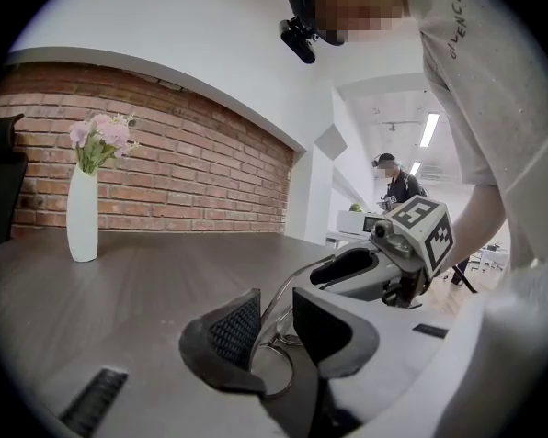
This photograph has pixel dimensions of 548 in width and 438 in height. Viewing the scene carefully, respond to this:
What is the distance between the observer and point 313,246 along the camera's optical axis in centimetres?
65.4

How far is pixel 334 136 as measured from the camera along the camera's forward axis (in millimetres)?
1003

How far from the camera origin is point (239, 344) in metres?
0.072

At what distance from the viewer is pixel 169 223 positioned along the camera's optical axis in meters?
0.552

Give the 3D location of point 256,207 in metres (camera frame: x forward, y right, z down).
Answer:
(0.931, -0.115, -0.075)

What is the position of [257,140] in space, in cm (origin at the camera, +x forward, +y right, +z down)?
(86.1, -11.0, -53.0)

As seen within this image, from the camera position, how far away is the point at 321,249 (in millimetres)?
615

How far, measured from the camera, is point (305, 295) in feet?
0.284

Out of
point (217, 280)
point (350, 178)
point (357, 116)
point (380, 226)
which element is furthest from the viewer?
point (357, 116)

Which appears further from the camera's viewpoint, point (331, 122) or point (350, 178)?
point (350, 178)

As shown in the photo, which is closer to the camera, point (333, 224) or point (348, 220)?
point (348, 220)

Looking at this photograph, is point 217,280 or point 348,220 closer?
point 217,280

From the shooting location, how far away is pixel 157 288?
0.574ft

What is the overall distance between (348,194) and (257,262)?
2.578 meters

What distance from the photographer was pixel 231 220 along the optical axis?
31.33 inches

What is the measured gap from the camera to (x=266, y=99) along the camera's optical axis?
688mm

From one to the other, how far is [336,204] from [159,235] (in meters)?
2.175

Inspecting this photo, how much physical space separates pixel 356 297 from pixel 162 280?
0.993 feet

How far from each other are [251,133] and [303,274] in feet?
2.881

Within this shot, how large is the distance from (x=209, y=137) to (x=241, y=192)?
361 mm

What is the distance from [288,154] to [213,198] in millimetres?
737

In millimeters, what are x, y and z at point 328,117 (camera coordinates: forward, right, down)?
(902, 429, -808)

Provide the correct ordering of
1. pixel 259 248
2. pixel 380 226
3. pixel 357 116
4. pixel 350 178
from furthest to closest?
pixel 357 116 → pixel 350 178 → pixel 259 248 → pixel 380 226
